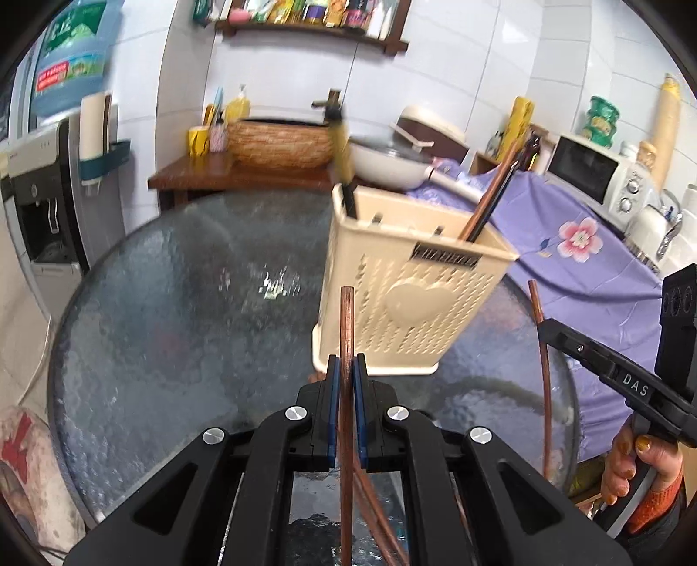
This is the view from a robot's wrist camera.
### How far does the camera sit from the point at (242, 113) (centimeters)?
81.3 cm

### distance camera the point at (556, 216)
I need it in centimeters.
67.3 cm

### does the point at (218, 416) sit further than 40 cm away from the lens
no

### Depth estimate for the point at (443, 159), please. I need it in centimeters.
86.2 cm

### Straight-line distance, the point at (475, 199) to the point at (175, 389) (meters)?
0.814 m

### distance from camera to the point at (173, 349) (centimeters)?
22.5 cm

